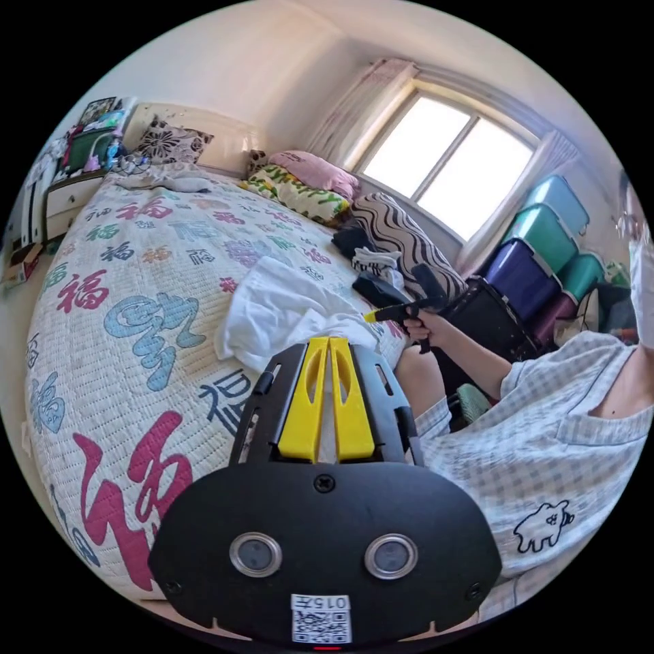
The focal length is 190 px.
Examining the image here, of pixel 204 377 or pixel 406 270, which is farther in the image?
pixel 406 270

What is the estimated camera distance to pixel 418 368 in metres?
0.492

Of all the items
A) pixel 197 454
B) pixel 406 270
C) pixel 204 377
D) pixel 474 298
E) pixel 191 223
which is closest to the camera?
pixel 197 454

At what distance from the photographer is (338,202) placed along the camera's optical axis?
122.8 cm

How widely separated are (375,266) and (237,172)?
189.9 centimetres

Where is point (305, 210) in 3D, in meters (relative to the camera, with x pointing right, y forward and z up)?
(-0.174, 1.230, 0.895)

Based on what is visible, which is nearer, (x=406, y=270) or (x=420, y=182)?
(x=406, y=270)

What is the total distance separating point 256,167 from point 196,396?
86.63 inches

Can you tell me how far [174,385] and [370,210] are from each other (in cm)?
144.2

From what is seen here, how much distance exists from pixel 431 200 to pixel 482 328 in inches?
52.65

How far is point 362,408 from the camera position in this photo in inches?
2.95

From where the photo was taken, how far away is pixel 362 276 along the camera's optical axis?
0.624m

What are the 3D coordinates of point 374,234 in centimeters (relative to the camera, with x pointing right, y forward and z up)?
(30.0, 114.9, 65.5)

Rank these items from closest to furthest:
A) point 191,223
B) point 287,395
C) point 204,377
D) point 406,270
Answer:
point 287,395, point 204,377, point 191,223, point 406,270

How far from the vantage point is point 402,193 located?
151.4cm

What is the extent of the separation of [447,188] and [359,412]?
6.987ft

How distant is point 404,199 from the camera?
140.8 centimetres

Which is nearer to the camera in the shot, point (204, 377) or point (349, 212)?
point (204, 377)

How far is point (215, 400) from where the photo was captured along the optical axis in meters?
0.186

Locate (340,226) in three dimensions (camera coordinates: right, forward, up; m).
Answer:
(0.096, 1.422, 0.869)

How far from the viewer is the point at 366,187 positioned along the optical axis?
58.63 inches

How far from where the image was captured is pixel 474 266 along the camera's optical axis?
1067 millimetres

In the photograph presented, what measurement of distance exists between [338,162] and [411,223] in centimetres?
118.1
